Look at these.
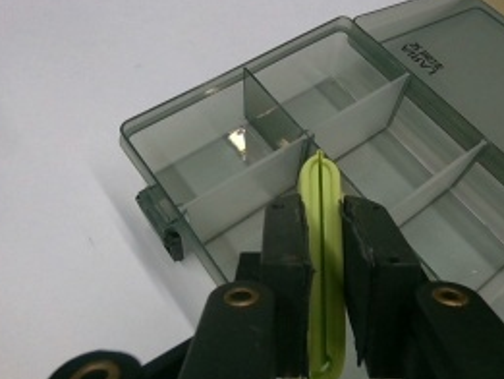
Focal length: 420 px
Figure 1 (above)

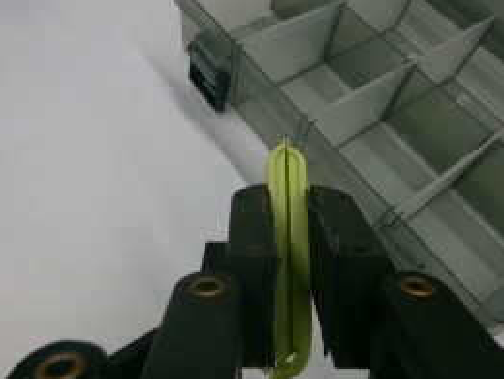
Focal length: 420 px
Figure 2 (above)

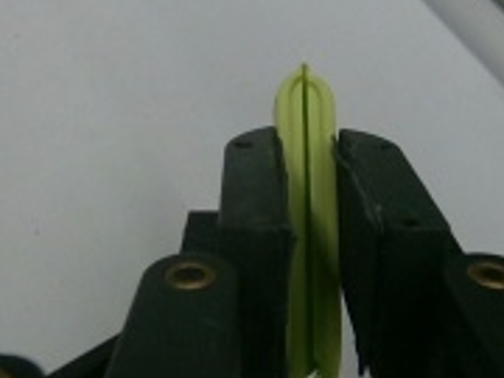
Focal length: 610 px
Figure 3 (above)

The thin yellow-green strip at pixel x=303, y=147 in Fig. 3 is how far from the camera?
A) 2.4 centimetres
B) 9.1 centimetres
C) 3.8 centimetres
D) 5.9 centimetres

B

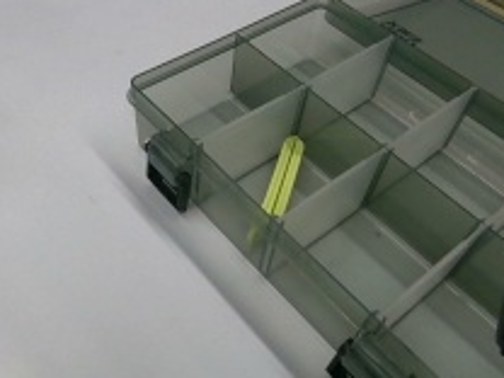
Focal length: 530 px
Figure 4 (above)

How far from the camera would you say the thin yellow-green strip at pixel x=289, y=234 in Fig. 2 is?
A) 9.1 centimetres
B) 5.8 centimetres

A

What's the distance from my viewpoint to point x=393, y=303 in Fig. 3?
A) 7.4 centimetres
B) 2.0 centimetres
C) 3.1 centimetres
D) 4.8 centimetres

A

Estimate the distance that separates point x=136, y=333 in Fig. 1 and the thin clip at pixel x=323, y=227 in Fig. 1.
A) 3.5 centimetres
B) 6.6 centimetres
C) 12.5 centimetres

C

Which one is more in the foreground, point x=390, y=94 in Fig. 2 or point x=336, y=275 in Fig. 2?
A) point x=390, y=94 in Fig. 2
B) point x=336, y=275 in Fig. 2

B

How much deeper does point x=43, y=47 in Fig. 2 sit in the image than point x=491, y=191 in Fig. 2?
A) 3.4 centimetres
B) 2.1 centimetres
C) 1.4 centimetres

A

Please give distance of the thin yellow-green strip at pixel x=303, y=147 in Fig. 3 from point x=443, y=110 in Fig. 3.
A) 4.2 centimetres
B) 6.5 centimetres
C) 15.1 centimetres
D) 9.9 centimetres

D

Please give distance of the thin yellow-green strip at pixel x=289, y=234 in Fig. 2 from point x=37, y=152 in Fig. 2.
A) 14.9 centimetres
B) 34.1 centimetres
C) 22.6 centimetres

A

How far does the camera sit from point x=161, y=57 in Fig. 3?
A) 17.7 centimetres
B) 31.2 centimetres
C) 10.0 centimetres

A

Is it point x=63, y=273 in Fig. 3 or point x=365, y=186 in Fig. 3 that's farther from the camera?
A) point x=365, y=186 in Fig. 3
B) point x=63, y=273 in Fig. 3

B

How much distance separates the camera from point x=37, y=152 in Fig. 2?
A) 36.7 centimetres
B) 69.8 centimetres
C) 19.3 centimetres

C

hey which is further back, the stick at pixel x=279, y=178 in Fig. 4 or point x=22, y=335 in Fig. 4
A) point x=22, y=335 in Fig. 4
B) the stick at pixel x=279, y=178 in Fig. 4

B

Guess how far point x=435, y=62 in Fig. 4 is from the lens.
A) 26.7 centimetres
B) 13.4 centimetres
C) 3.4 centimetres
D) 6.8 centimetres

A

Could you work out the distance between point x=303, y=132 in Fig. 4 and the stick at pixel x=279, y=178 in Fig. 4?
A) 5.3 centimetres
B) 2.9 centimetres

B

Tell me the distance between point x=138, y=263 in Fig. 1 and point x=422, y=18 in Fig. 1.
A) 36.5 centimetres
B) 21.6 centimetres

B

